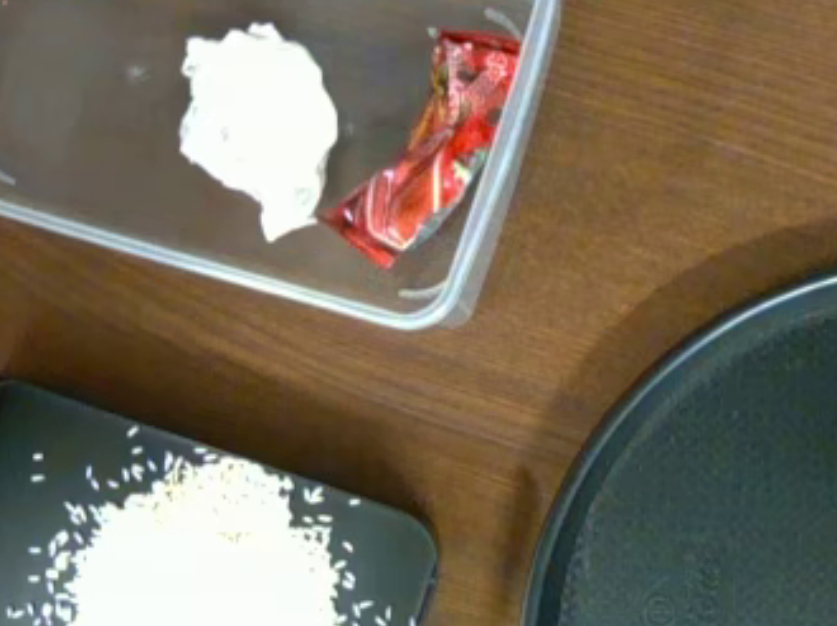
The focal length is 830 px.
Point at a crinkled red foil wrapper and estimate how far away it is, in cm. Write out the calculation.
Location: (399, 206)
Edge pixels: (362, 251), (502, 36)
Size in pixels = √((502 − 362)² + (251 − 36)²) = 257 px
Real size ≈ 11.6 cm
Distance from the camera = focal length × real size ÷ size in pixels = 830 × 11.6 ÷ 257 = 37.5 cm
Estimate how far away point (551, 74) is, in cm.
39.6
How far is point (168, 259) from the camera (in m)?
0.339
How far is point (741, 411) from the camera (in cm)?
37.3
